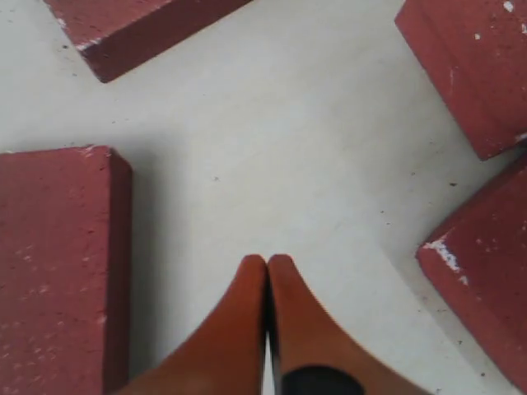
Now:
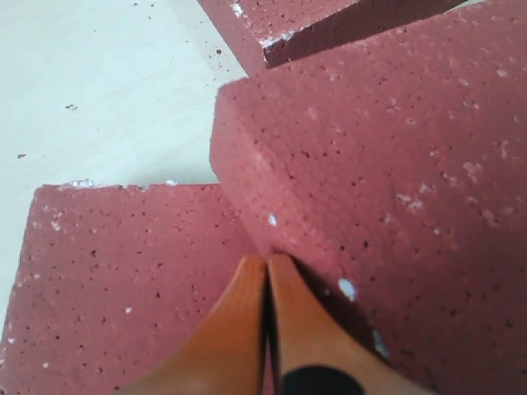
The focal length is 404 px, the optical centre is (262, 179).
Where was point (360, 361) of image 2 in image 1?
on the gripper
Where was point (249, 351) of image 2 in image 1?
on the gripper
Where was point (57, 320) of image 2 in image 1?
out of view
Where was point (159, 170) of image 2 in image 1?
[24, 142]
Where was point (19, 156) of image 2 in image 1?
out of view
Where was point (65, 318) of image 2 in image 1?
out of view
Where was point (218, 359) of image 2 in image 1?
on the gripper
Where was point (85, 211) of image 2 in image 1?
out of view
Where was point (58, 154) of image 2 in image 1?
out of view
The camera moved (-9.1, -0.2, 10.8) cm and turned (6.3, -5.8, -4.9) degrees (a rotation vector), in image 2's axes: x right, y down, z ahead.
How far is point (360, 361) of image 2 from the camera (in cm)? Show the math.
In image 1: it moves with the camera, so can't triangulate
Depth ~ 6.6 cm
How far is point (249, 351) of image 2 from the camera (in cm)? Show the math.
In image 1: it moves with the camera, so can't triangulate
Depth ~ 7.0 cm
